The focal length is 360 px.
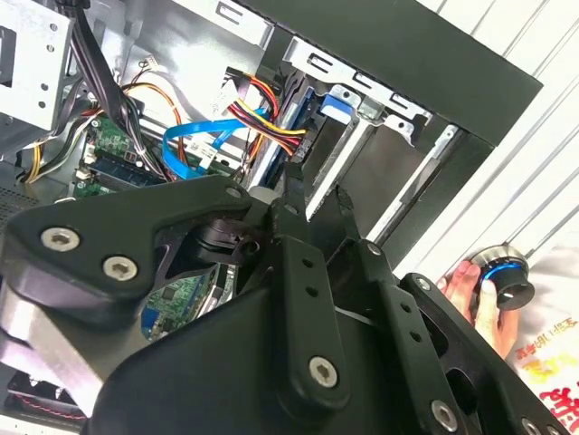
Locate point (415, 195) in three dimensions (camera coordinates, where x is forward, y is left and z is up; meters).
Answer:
(0.208, -0.074, 0.012)

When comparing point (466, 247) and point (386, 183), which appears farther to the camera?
point (466, 247)

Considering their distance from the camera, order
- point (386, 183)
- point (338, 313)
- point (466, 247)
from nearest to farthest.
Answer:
point (338, 313)
point (386, 183)
point (466, 247)

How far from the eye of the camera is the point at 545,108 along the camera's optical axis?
0.354 metres

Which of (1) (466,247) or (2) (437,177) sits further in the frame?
(1) (466,247)

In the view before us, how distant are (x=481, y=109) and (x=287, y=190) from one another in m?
0.117

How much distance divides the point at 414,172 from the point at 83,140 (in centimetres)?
31.4

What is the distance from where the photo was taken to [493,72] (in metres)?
0.170

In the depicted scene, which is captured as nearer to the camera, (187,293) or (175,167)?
(175,167)

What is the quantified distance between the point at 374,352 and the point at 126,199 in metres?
0.068

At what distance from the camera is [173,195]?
0.095 meters

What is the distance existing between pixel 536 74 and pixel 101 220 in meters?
0.404

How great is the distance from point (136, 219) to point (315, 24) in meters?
0.126

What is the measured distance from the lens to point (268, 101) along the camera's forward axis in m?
0.254

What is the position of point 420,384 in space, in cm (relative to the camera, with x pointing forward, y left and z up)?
(6.9, -2.6, -3.3)

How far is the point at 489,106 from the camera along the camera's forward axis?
0.583 ft

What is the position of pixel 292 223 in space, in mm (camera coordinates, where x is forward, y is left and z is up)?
(111, -2, -2)

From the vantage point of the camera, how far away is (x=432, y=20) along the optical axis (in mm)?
159

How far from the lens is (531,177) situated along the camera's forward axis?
0.392 m

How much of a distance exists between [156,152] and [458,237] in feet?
1.157

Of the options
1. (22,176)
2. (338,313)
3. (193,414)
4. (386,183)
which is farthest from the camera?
(22,176)

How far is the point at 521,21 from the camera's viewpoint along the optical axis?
1.044 ft

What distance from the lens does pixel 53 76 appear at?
0.179 m
